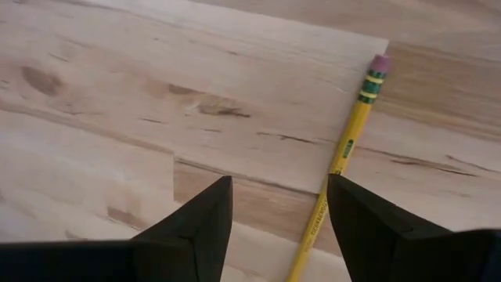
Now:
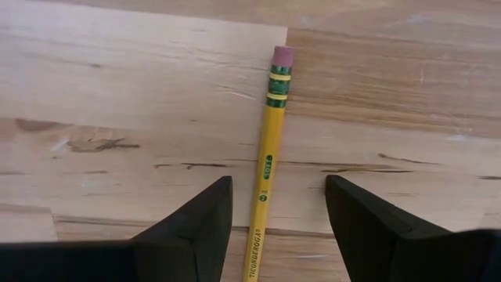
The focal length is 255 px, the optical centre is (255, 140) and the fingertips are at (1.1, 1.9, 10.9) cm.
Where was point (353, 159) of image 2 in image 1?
[422, 155]
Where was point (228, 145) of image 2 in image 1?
[318, 126]
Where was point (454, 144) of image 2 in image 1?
out of view
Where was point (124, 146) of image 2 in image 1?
[237, 115]
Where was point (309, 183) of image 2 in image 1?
[377, 168]
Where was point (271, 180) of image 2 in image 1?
[347, 160]
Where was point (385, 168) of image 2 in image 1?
[450, 168]
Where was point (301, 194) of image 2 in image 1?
[368, 176]
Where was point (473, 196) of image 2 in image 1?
out of view
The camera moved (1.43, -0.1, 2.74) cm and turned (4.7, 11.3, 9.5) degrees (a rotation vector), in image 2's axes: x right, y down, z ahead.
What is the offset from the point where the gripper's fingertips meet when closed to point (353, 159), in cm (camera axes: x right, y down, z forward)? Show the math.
Same point in image 1: (422, 155)
Lens distortion: small
With the camera's turn undone = (422, 155) rotated by (-4.7, -11.3, -9.5) degrees = (360, 152)
Disparity in x = 360 - 353 = 7 px, too small to triangulate
Depth by eye ≈ 9.3 cm
Right of the camera = (x - centre x) × depth / focal length = (353 - 255) × 9.3 / 255 = 3.6 cm
Down from the camera = (y - centre y) × depth / focal length = (159 - 140) × 9.3 / 255 = 0.7 cm
Offset = (right, down, depth) - fingertips = (3.6, 0.7, 9.3) - (1.1, 1.9, 10.9) = (2.5, -1.2, -1.6) cm
Would closing now pinch that exact spot? maybe
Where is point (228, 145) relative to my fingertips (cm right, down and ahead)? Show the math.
Same point in image 1: (318, 126)
Lens distortion: small
With the camera's turn undone = (318, 126) rotated by (-4.7, -11.3, -9.5) degrees = (265, 141)
Disparity in x = 265 - 228 = 37 px
Pixels from centre = 265 - 255 = 10 px
Depth = (focal length × move right - pixels from centre × move ahead) / disparity = (255 × 1.43 - 10 × 2.74) / 37 = (364.65 - 27.4) / 37 = 337.25 / 37 = 9.1 cm
Right of the camera = (x - centre x) × depth / focal length = (228 - 255) × 9.1 / 255 = -1.0 cm
Down from the camera = (y - centre y) × depth / focal length = (145 - 140) × 9.1 / 255 = 0.2 cm
Offset = (right, down, depth) - fingertips = (-1.0, 0.2, 9.1) - (1.1, 1.9, 10.9) = (-2.1, -1.7, -1.8) cm
Would closing now pinch that exact spot? no
